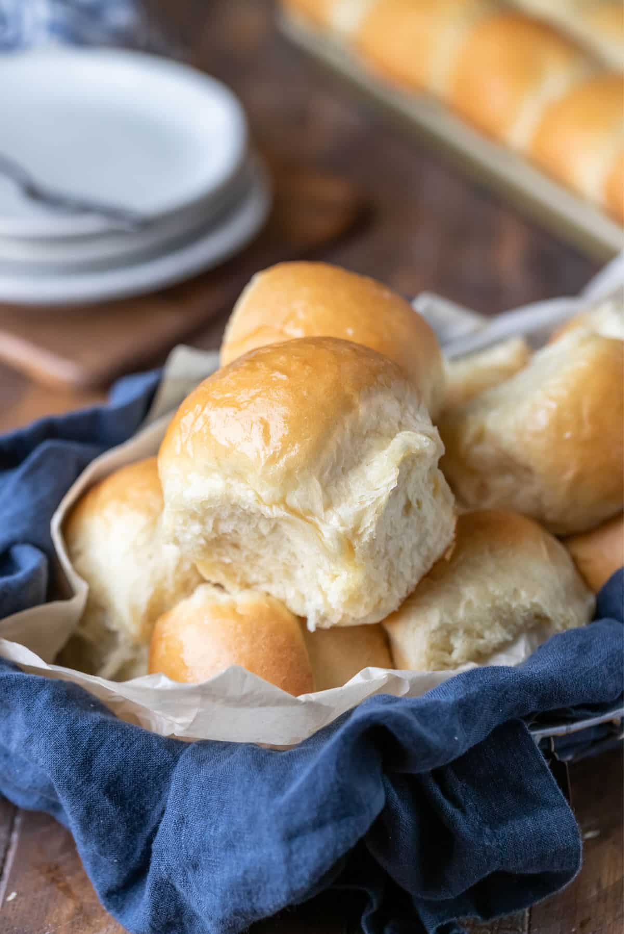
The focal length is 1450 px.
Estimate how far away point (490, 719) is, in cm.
32.9
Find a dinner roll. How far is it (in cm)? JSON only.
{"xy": [310, 480], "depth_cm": 33.5}
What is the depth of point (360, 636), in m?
0.36
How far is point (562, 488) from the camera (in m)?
0.38
